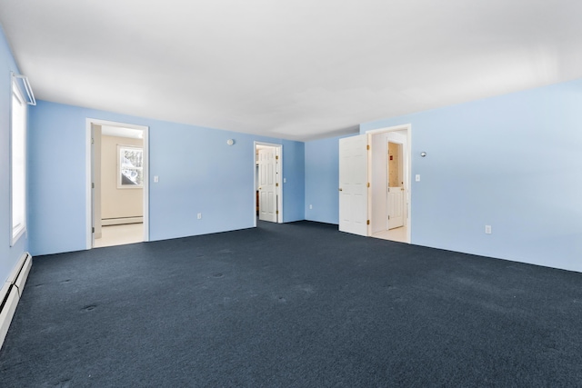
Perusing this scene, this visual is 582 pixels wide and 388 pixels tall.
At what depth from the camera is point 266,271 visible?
3168 millimetres

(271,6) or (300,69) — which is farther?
(300,69)

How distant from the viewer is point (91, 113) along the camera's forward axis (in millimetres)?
4188

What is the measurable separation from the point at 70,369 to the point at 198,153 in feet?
14.5

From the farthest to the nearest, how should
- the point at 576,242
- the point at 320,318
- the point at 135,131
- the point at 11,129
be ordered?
the point at 135,131
the point at 576,242
the point at 11,129
the point at 320,318

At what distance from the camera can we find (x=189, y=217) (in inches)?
209

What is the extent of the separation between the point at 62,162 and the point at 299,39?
161 inches

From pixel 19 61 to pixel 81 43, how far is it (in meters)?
0.95

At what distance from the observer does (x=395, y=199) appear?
6.29 metres

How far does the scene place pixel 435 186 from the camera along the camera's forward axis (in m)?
4.30

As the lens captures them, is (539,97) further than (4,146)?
Yes

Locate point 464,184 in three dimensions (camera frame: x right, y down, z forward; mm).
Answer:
(2701, -142, 3973)

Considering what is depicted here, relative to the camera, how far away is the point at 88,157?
4121mm

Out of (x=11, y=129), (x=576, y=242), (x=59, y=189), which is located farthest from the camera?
(x=59, y=189)

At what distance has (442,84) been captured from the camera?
10.6 feet

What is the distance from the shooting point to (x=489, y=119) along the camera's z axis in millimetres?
3723

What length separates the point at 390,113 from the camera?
4488 mm

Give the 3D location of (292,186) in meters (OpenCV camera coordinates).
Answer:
(0.04, -0.21, 7.27)

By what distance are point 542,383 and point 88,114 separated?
19.4ft

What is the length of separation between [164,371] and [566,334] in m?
2.73

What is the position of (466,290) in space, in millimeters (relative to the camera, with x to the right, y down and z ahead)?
(1790, 981, 2592)

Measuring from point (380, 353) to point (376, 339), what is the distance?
14cm

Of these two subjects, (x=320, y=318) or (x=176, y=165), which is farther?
(x=176, y=165)
